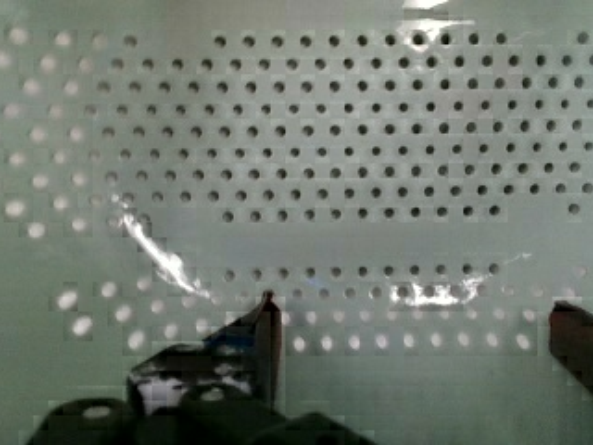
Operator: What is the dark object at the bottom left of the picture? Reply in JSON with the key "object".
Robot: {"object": "gripper finger"}
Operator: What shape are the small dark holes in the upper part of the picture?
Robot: The holes are round.
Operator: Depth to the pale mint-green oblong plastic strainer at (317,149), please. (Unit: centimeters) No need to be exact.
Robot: 18 centimetres
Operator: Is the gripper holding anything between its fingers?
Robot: No, the gripper is open and isn't holding anything between its fingers.
